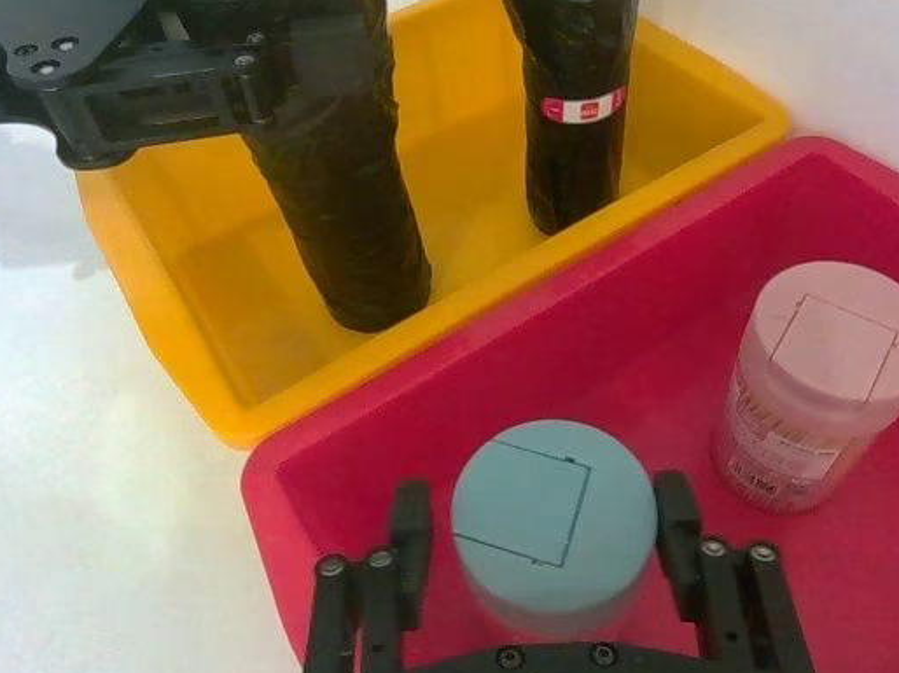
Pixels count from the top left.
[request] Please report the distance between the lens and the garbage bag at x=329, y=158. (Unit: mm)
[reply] approximately 215 millimeters
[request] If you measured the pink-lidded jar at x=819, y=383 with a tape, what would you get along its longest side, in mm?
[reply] approximately 85 millimeters
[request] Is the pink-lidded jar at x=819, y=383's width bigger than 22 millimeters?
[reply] yes
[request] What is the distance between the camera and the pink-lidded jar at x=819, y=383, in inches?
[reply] approximately 7.1 inches
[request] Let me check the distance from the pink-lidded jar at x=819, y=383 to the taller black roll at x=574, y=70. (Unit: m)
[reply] approximately 0.142 meters
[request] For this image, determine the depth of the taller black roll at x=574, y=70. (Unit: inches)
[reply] approximately 9.8 inches
